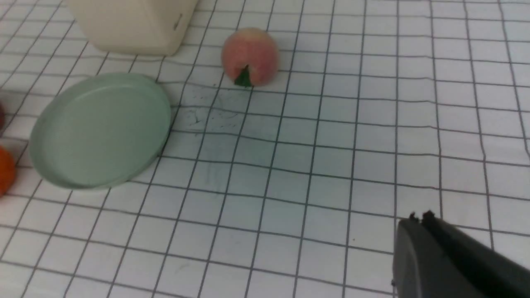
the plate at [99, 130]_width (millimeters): 190
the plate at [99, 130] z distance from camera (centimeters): 51.4
